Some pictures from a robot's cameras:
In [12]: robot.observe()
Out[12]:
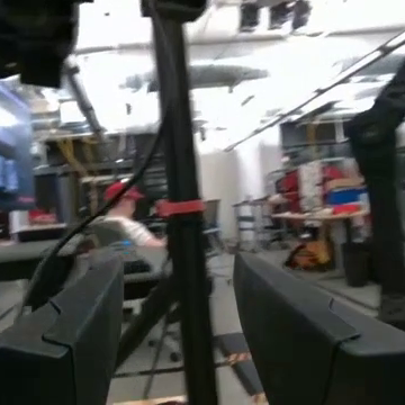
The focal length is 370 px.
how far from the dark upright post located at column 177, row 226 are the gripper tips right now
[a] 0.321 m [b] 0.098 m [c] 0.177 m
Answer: [a]
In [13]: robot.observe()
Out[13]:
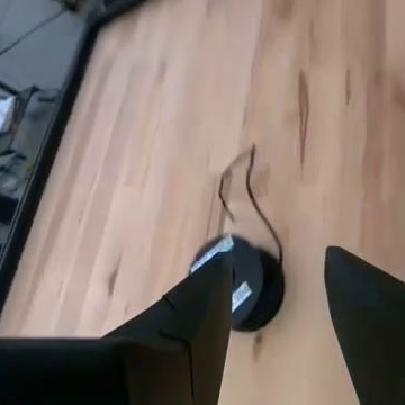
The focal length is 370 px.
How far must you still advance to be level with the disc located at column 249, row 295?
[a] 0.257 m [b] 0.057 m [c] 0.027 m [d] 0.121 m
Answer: [d]
